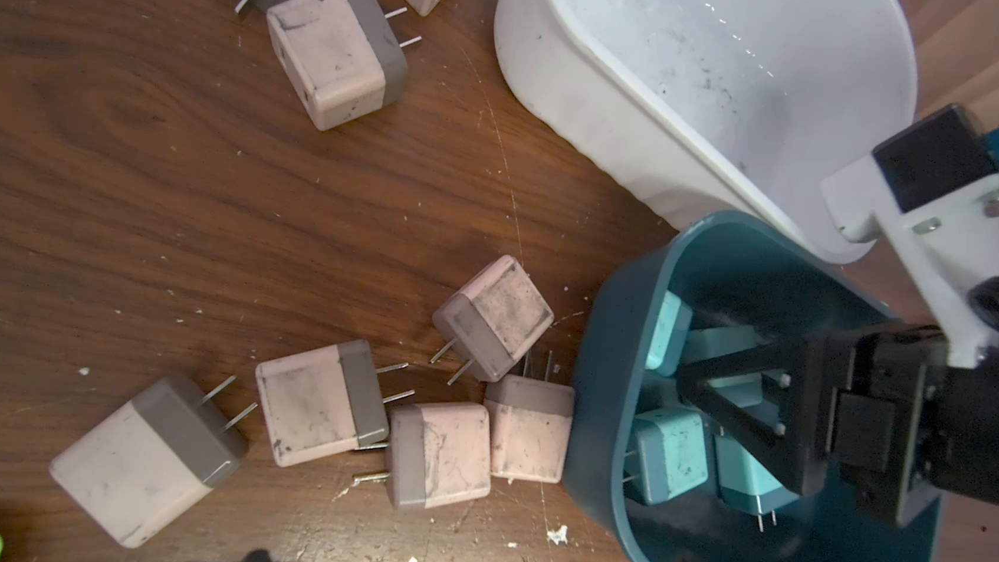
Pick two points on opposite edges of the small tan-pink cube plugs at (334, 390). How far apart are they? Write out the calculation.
Actual span ≈ 4.0 cm
Edge pixels: (324, 347), (350, 450)
Span in pixels = √((350 - 324)² + (450 - 347)²) = 106 px
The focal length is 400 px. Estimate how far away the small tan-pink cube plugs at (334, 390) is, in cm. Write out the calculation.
Depth = focal length × actual span / span in pixels = 400 × 4.0 / 106 = 15.1 cm
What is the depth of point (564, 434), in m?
0.195
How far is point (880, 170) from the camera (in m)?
0.162
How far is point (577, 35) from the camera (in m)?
0.156
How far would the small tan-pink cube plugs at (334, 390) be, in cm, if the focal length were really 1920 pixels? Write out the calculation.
Depth = focal length × actual span / span in pixels = 1920 × 4.0 / 106 = 72.5 cm
